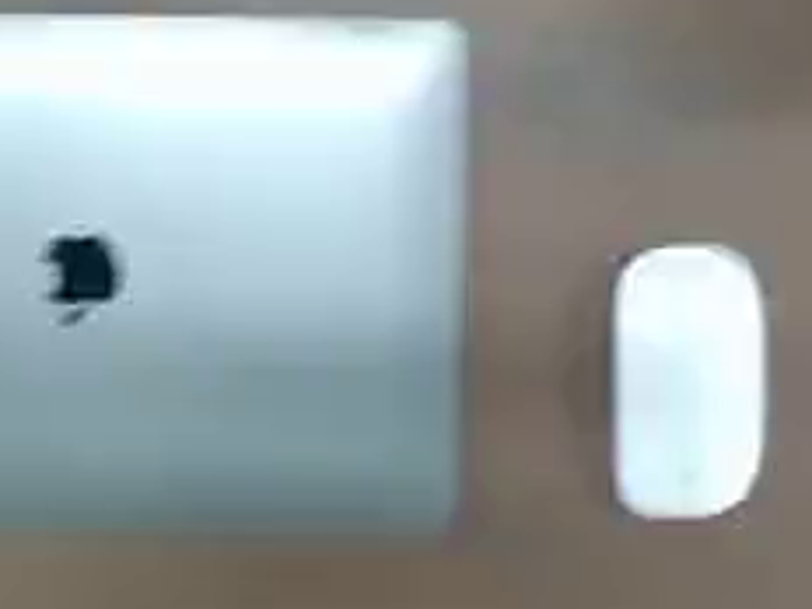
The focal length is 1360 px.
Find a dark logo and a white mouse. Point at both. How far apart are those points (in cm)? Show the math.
Dark logo: at (85, 267), depth ≈ 54.7 cm
White mouse: at (691, 302), depth ≈ 54.7 cm
Offset in the image plane ≈ 24.5 cm
Depth offset = 54.7 - 54.7 = 0.0 cm
Distance = √(offset in the image plane² + depth offset²) = √(24.5² + 0.0²) = 24.5 cm
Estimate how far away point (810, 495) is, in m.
0.566
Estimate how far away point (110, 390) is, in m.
0.553
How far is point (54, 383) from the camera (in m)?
0.553
